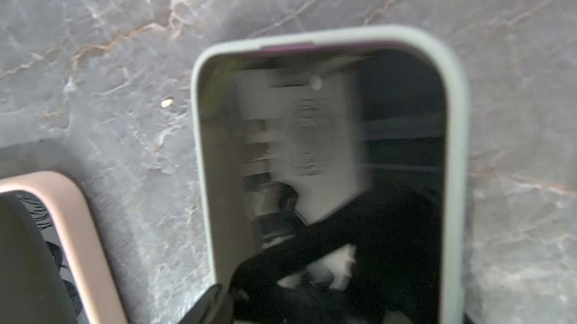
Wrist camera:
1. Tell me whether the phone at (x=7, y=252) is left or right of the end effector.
left
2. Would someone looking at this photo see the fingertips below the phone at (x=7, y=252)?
yes
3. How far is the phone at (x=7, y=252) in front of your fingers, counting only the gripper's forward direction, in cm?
1.9
